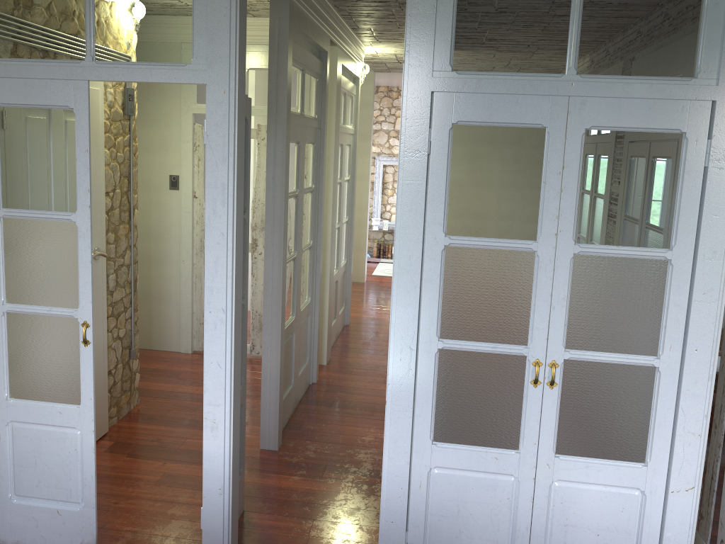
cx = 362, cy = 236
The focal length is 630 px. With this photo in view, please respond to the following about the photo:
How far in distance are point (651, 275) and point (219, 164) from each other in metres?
1.78

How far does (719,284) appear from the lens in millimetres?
2386

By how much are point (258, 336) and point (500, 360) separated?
352 centimetres

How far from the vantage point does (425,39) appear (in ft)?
7.90

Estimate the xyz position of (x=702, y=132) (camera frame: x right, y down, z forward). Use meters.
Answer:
(1.27, -0.39, 2.33)

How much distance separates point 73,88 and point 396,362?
178cm

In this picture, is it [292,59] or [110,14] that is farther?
[292,59]

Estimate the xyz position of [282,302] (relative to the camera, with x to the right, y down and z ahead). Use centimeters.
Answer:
(-50, 41, 392)

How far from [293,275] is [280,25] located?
1691 mm

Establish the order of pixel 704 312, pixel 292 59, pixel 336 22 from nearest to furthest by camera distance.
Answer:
pixel 704 312 → pixel 292 59 → pixel 336 22

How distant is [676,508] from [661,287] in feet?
2.98

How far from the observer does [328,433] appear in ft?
14.1

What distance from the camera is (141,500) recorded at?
3414 millimetres

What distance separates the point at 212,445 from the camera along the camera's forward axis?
2762 mm

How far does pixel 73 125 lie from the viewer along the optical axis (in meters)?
2.68

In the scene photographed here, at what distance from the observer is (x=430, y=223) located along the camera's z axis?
2.51m

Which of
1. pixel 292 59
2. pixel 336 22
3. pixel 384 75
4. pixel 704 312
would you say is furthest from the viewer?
pixel 384 75

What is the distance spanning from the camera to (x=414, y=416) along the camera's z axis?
8.71 feet

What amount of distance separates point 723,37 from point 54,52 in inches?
104

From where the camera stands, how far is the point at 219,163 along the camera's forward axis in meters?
2.58

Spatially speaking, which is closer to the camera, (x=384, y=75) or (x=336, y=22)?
(x=336, y=22)

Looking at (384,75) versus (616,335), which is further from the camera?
(384,75)

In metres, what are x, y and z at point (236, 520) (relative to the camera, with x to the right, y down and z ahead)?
(-0.59, 1.32, 2.92)
